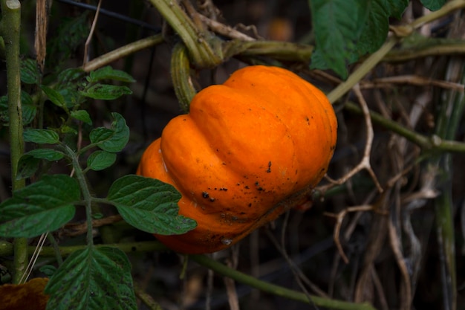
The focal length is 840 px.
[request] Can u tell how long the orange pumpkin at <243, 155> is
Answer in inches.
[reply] roughly 3.8 in
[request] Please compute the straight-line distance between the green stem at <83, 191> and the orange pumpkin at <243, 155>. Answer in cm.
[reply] roughly 7.1 cm
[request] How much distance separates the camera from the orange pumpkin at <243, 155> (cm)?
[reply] roughly 35.7 cm
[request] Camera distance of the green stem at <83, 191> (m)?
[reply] roughly 0.328 m
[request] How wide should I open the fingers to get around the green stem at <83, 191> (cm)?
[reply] roughly 0.3 cm
